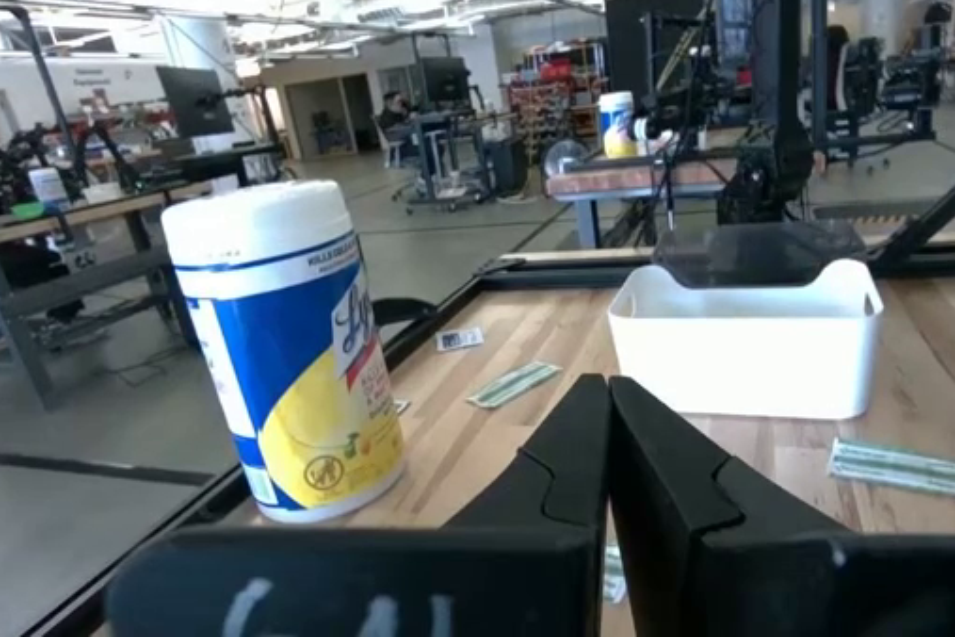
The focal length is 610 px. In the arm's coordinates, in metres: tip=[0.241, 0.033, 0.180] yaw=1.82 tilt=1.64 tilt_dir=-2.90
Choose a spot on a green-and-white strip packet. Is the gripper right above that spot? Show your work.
Green-and-white strip packet: pixel (863, 460)
Where the gripper would land: below the picture
Error right in the picture ~ 0.161 m
Error up in the picture ~ 0.243 m
Picture right, in the arm's axes = (cos(yaw), sin(yaw)) = (cos(1.82), sin(1.82)) = (-0.247, 0.969)
Picture up, in the arm's axes = (-sin(yaw), cos(yaw)) = (-0.969, -0.247)
Move = error right * picture right + error up * picture up = 0.161 * (-0.247, 0.969) + 0.243 * (-0.969, -0.247) = (-0.275, 0.096) m
Goal = tip + move = (0.241, 0.033) + (-0.275, 0.096) = (-0.034, 0.129) m
Length of the move = sqrt((-0.275)**2 + 0.096**2) = 0.291 m
Lined up (within 0.02 m)? 0.291 >= 0.02, so no
